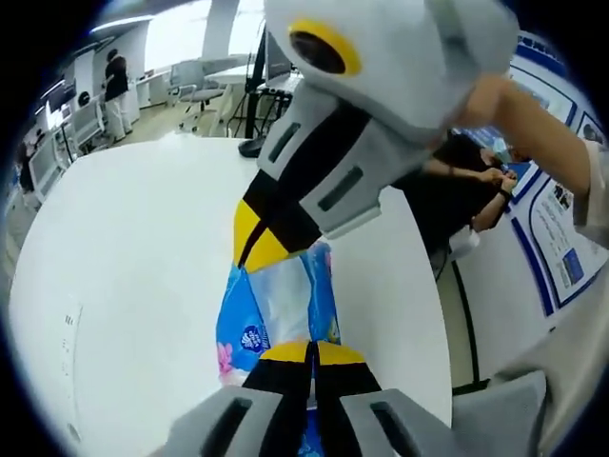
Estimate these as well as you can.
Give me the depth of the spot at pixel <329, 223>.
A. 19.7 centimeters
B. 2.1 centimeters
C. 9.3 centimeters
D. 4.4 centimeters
C. 9.3 centimeters
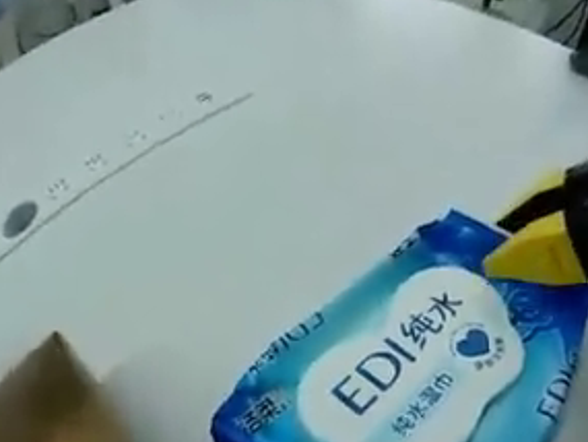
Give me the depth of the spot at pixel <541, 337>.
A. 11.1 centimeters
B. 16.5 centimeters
B. 16.5 centimeters
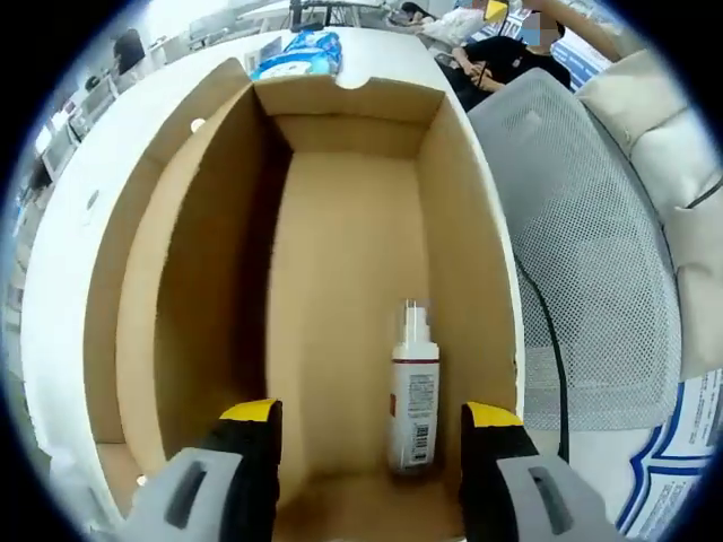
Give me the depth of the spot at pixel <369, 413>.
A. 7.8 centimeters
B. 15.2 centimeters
B. 15.2 centimeters
